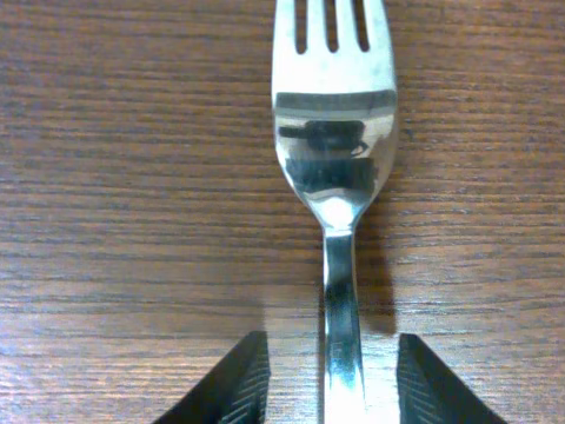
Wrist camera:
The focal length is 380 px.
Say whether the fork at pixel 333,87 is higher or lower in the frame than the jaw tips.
higher
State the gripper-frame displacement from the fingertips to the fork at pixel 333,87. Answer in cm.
0.1 to the right, 6.1 up, 1.0 forward
